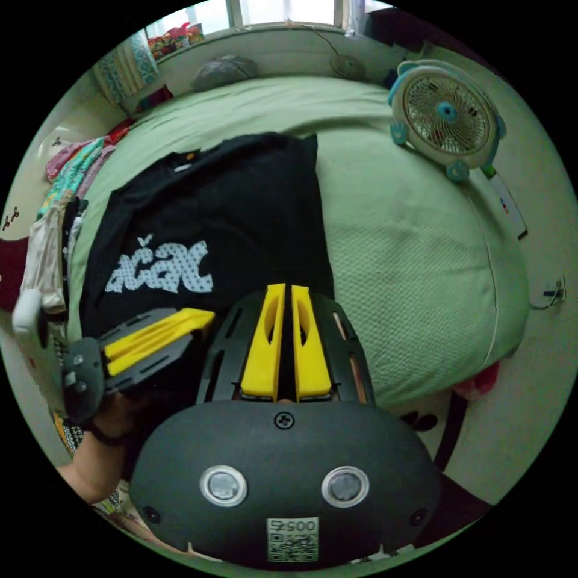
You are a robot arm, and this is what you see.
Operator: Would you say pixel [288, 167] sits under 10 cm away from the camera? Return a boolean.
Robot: false
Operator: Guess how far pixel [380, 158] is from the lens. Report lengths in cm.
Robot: around 23.8 cm
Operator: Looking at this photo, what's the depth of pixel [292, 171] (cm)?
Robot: around 22.1 cm
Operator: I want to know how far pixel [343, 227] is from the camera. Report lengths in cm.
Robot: around 20.8 cm
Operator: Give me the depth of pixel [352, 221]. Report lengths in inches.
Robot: around 8.2 in
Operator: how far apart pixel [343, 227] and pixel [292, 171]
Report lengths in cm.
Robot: around 12.0 cm
